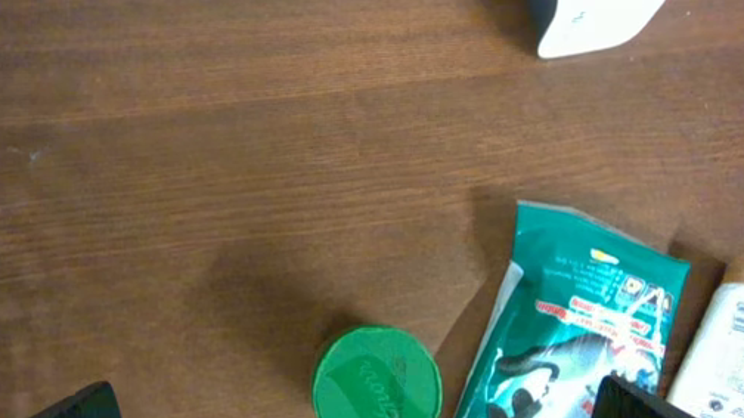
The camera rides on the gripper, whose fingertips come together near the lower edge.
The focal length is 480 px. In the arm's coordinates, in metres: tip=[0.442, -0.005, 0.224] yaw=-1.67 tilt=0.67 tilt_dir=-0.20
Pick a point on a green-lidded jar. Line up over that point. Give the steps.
Green-lidded jar: pixel (377, 377)
Spot straight below the gripper: (331, 366)
Error right in the picture ≈ 0.024 m
Error up in the picture ≈ -0.005 m
Picture right, in the arm's axes = (cos(yaw), sin(yaw)) = (cos(-1.67), sin(-1.67)) = (-0.099, -0.995)
Picture up, in the arm's axes = (-sin(yaw), cos(yaw)) = (0.995, -0.099)
Move = error right * picture right + error up * picture up = 0.024 * (-0.099, -0.995) + (-0.005) * (0.995, -0.099) = (-0.007, -0.023) m
Target = tip + move = (0.442, -0.005) + (-0.007, -0.023) = (0.435, -0.028) m
Distance to move = sqrt((-0.007)^2 + (-0.023)^2) = 0.024 m
Lined up already (within 0.02 m)? 0.024 >= 0.02, so no
